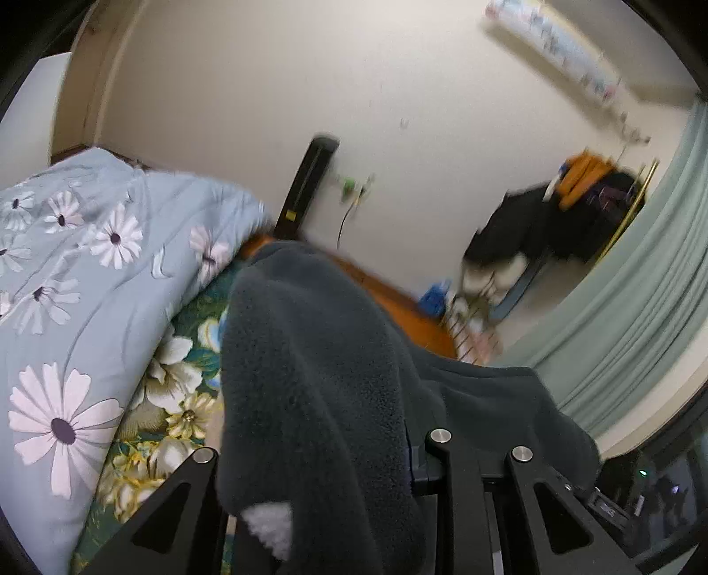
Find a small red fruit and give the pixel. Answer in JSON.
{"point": null}
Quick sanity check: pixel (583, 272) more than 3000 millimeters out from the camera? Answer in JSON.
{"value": false}
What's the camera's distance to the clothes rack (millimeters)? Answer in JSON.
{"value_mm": 973}
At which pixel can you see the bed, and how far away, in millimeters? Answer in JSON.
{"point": [186, 367], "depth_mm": 385}
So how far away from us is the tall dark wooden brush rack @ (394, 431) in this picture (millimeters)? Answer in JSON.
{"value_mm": null}
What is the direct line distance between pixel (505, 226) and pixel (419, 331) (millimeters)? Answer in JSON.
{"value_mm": 747}
